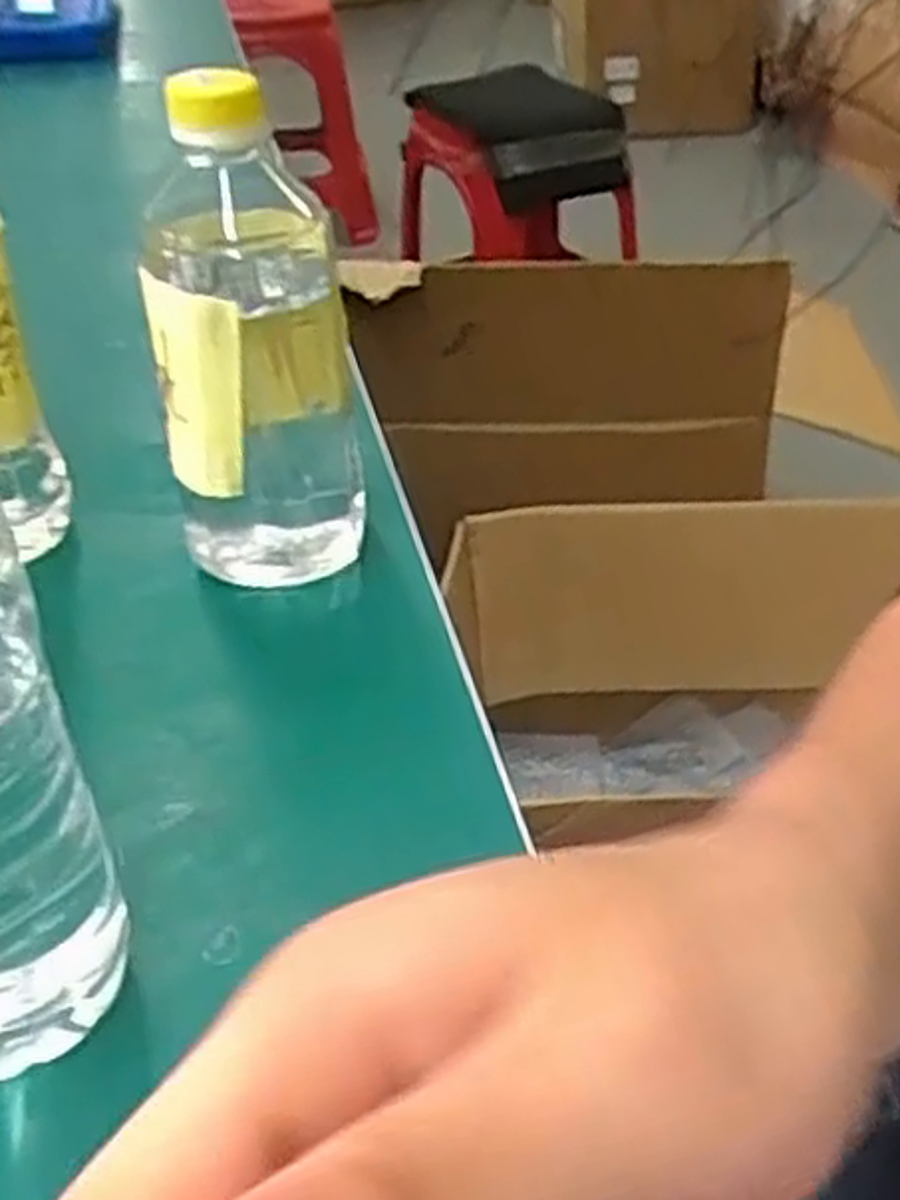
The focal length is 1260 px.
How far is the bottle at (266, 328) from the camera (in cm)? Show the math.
Endpoints: (205, 67), (287, 588)
Real size ~ 19.2 cm
Size in pixels = sqrt((287 - 205)**2 + (588 - 67)**2) = 527 px
Depth = focal length * real size / size in pixels = 1260 * 19.2 / 527 = 45.9 cm
